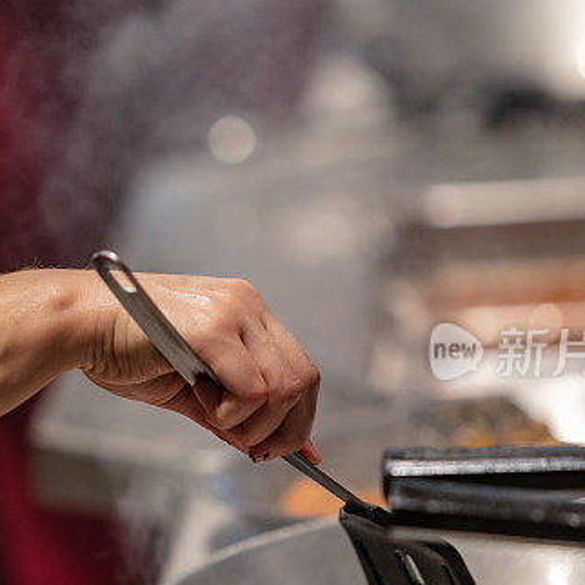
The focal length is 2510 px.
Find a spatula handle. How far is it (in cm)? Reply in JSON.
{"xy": [197, 366], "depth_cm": 135.1}
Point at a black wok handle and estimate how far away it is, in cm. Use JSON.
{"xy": [538, 515], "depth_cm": 117.9}
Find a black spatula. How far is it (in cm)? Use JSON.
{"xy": [386, 558], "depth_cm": 140.2}
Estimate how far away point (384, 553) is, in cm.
139.8
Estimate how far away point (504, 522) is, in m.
1.190
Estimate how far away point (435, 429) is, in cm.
205.2
